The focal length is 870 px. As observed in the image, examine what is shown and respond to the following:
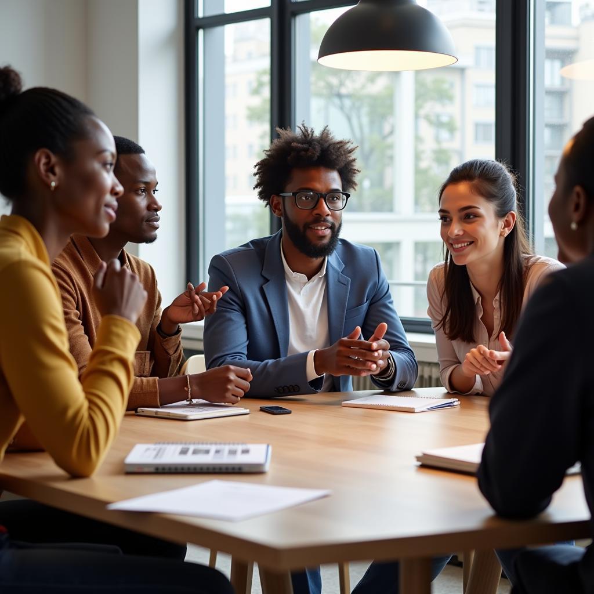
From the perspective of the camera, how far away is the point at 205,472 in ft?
5.04

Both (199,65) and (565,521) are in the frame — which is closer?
(565,521)

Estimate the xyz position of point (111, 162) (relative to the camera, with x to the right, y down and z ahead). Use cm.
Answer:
(-36, -26, 167)

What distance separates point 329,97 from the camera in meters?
4.96

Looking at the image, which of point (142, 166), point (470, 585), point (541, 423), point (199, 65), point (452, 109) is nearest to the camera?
point (541, 423)

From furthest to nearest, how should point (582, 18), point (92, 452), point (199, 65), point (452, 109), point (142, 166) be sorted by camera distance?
point (199, 65), point (452, 109), point (582, 18), point (142, 166), point (92, 452)

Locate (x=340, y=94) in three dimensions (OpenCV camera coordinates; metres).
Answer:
(0.25, -1.16, 4.95)

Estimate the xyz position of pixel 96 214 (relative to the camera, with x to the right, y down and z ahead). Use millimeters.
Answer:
(-380, -155, 1639)

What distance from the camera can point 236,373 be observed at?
2.29m

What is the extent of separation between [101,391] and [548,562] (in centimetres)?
78

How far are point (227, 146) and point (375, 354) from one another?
3187 millimetres

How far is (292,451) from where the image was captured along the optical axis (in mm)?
1736

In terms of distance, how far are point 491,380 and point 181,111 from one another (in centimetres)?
330

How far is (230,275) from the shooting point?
9.05 feet

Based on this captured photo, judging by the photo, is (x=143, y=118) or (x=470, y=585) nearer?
(x=470, y=585)

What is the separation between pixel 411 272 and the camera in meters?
4.66

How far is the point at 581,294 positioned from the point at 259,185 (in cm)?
212

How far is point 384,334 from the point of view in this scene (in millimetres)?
2770

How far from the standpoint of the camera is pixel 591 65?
333 centimetres

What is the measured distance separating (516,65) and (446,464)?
2.76 m

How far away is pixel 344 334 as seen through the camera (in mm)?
2809

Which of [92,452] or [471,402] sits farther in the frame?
[471,402]

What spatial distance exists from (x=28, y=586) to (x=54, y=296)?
47 cm
